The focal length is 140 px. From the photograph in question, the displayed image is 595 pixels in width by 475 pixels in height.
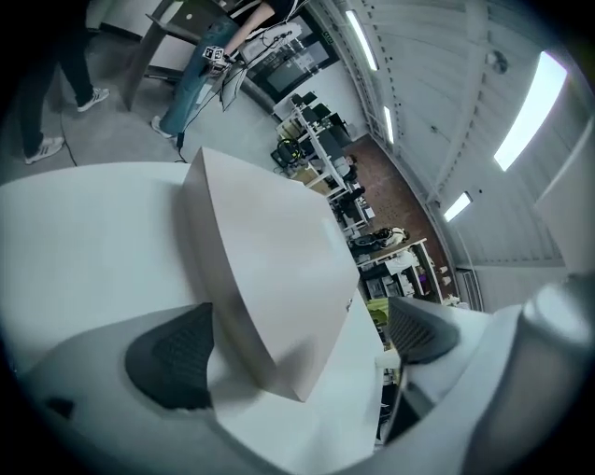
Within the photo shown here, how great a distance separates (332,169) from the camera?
1.914m

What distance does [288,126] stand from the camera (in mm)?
2835

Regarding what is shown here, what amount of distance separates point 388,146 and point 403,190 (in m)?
1.821

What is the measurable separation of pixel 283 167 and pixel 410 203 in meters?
4.018

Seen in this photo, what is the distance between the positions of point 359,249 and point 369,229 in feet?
4.785

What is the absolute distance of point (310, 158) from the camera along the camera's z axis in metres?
2.779

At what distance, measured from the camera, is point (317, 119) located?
2.247 meters

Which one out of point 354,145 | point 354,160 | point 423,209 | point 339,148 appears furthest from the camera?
point 354,145

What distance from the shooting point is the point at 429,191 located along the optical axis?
3117mm

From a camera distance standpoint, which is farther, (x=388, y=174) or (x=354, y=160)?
(x=388, y=174)

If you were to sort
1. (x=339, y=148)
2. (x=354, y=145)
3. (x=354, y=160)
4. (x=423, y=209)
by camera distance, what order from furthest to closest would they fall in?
(x=354, y=145) → (x=423, y=209) → (x=354, y=160) → (x=339, y=148)

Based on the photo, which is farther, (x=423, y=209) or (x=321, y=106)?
(x=423, y=209)

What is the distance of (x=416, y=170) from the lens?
328.4 cm

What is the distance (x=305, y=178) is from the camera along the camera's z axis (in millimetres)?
2031

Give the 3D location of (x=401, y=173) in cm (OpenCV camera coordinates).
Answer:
(344.5, -214.7, 380.7)

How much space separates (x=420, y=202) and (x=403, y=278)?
240.8 centimetres

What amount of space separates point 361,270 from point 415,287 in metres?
1.542

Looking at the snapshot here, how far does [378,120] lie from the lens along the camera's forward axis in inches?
130.46

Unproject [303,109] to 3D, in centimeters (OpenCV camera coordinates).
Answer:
(11.6, -291.3, 254.1)

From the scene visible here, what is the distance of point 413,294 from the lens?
114.84 inches

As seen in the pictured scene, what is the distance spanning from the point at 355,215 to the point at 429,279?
9.181 feet

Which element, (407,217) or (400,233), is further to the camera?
(407,217)

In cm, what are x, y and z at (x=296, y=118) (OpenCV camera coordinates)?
(-3.3, -284.4, 278.0)
